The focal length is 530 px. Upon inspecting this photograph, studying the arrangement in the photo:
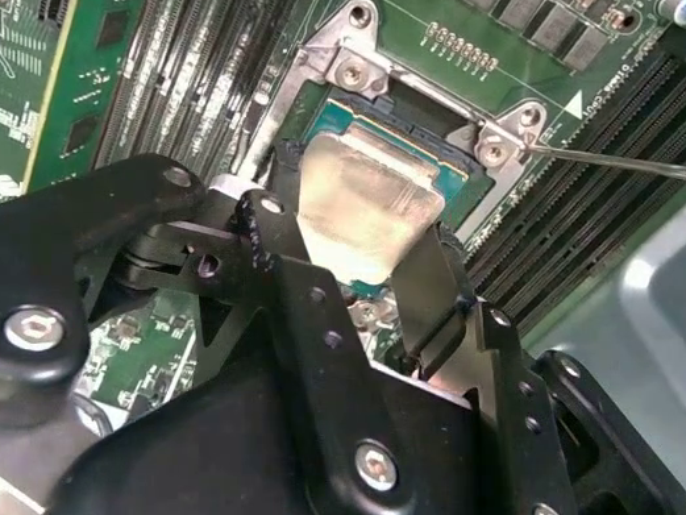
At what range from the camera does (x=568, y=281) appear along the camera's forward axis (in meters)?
0.18

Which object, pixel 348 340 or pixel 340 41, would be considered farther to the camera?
pixel 340 41

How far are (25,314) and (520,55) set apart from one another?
0.13 meters

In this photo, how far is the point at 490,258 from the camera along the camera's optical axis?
7.00 inches

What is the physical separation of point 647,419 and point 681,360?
0.02 m

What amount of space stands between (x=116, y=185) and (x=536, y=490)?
83mm

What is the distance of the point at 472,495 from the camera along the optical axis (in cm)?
7.6

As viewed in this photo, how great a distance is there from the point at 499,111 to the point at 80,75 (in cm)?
10.9

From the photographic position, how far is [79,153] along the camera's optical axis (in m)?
0.14

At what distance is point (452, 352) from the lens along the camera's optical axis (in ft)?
0.40

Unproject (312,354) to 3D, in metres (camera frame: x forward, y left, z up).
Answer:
(0.074, 0.004, -0.014)

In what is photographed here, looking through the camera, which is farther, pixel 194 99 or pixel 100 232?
pixel 194 99

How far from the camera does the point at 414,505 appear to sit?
0.06m

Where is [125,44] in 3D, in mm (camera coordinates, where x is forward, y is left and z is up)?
(128, 55, 54)

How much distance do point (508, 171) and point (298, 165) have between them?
0.07m

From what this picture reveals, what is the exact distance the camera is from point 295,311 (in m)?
0.08

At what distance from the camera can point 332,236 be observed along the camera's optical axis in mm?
152

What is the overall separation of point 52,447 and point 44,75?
0.394 ft

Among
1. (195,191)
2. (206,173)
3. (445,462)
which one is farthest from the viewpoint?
(206,173)

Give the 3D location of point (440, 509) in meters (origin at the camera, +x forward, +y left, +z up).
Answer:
(0.071, -0.013, -0.033)

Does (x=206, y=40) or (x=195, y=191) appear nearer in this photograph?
(x=195, y=191)

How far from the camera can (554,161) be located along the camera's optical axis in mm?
157

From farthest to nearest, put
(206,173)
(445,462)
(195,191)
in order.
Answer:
1. (206,173)
2. (195,191)
3. (445,462)
